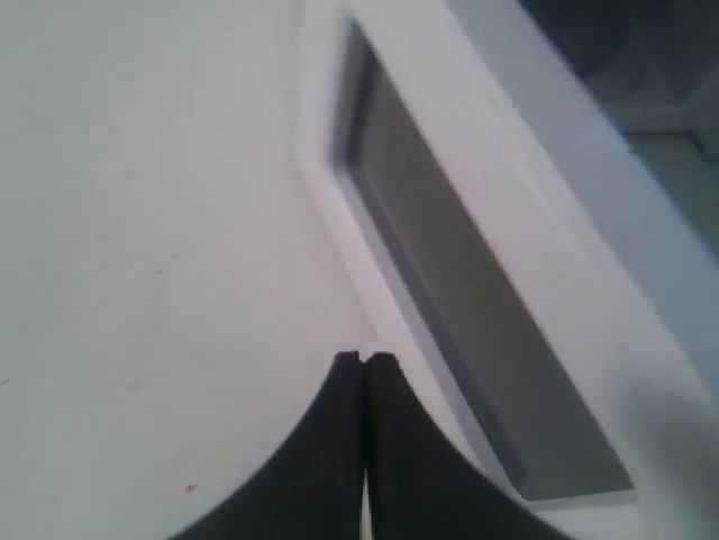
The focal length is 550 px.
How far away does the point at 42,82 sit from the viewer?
0.473 meters

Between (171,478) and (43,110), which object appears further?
(43,110)

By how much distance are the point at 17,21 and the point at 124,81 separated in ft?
0.411

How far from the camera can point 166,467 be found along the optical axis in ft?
1.087

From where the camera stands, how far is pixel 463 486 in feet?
0.231

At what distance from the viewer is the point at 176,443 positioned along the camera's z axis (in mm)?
339

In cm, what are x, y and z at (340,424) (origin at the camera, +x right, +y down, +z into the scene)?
(-0.3, 2.8, 8.6)

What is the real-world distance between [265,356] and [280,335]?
1.7 cm

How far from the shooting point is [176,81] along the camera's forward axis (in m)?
0.491

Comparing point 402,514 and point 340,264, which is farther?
point 340,264

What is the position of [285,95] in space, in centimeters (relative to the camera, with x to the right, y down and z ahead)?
(-6.4, -13.4, 49.7)

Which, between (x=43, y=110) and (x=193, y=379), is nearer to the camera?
(x=193, y=379)

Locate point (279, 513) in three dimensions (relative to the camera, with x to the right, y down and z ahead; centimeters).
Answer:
(-0.9, 3.1, 6.3)

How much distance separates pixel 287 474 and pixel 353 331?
31.8cm

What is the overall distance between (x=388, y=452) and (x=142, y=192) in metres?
0.394

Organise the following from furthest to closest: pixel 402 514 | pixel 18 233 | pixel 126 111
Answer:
pixel 126 111
pixel 18 233
pixel 402 514

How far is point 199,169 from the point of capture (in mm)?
446

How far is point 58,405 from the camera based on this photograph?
1.122 feet

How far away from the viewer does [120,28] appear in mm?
517

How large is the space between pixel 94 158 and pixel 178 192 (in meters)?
0.074

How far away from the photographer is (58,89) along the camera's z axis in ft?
1.548

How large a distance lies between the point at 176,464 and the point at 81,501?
5.4cm

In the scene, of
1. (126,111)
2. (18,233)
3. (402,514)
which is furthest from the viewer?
(126,111)
